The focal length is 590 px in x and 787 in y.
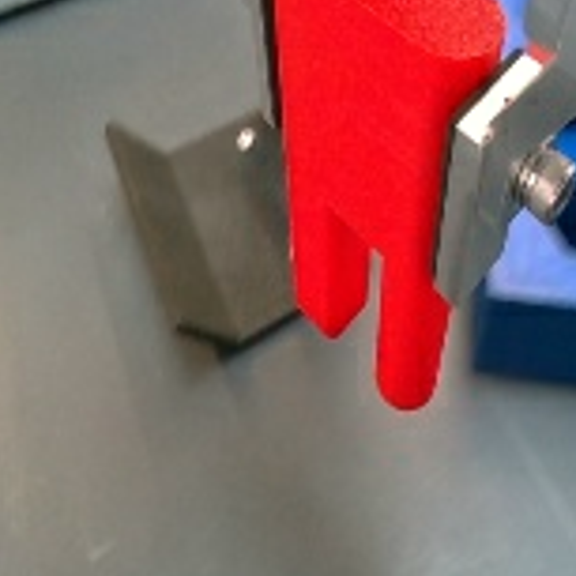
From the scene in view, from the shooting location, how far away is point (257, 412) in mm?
290

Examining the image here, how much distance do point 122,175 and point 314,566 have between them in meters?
0.180

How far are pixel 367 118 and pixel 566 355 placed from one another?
18.8 cm

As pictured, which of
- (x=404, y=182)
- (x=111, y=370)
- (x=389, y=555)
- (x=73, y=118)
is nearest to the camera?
(x=404, y=182)

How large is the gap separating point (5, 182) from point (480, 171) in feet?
1.138

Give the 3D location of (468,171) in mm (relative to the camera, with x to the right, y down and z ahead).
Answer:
(34, -16, 107)

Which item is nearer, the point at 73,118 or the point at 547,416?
the point at 547,416

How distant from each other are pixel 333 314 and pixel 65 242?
8.64 inches

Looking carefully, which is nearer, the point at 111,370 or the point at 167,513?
the point at 167,513

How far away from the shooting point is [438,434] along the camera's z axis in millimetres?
275

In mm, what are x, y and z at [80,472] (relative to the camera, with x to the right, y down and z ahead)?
(-96, 65, 284)

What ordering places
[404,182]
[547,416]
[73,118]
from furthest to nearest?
[73,118] → [547,416] → [404,182]

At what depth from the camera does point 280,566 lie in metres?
0.254

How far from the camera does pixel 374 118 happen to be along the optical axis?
4.82 inches

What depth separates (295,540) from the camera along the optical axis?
0.259 metres

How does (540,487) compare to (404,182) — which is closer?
(404,182)

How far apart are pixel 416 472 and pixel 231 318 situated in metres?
0.110

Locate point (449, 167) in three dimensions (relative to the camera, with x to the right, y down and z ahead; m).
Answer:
(0.032, -0.018, 0.113)

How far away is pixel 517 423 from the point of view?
27.3cm

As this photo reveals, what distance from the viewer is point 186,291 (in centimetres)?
29.2

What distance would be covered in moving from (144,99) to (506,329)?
0.876 ft

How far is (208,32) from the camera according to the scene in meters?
0.437

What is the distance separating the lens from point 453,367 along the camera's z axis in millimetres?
291
